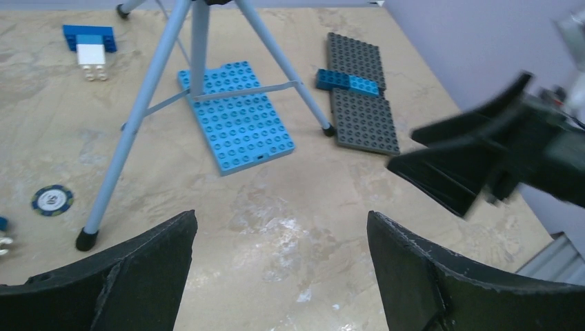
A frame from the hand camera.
Would packing the poker chip at pixel (52,201) away shrink the tally of items right of the gripper in the camera's view?
A) yes
B) no
Answer: B) no
Right or left: which direction should I push the poker chip at pixel (52,201) to close its gap with the photo's centre line?
A) right
B) left
Answer: A) right
